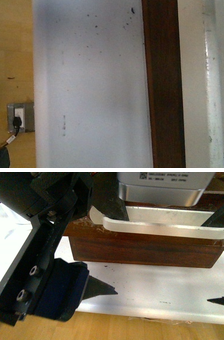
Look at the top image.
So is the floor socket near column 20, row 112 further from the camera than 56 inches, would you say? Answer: No
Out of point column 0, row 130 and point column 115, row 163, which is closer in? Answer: Point column 115, row 163
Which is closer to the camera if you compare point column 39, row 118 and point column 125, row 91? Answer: Point column 39, row 118
